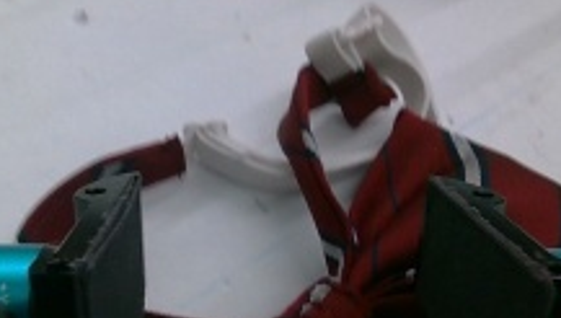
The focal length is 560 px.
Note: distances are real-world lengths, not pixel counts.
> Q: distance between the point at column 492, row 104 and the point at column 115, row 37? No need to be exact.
Roughly 124 mm
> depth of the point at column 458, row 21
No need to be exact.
Roughly 208 mm
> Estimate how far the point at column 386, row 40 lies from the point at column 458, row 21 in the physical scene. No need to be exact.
Roughly 64 mm
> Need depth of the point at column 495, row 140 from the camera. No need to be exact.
Roughly 168 mm
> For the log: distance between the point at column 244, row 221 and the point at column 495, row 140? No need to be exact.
Roughly 78 mm
